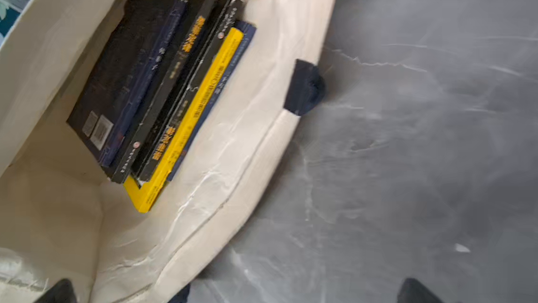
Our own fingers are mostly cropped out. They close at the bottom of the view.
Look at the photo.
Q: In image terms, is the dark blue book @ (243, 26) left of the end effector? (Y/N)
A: N
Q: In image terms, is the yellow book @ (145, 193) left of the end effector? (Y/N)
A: Y
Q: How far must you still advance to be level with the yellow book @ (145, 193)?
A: 7.8 in
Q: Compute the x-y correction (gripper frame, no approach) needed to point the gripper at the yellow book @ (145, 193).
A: left by 3.5 in, down by 5.1 in
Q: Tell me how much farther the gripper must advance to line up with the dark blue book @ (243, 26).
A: 10.8 in
